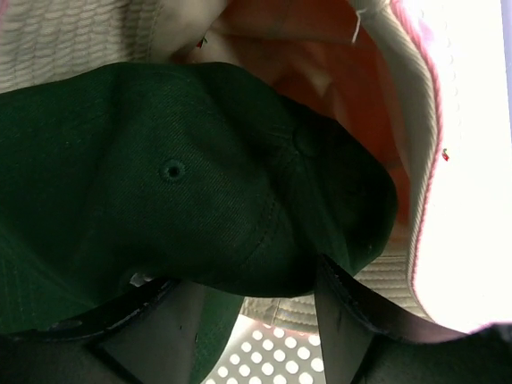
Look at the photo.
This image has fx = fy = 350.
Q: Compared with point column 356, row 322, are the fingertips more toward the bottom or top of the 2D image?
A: The fingertips are closer to the top edge than point column 356, row 322.
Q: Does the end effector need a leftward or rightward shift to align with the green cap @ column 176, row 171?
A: Left, I think.
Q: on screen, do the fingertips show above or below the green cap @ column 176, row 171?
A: In the picture, the fingertips are below the green cap @ column 176, row 171.
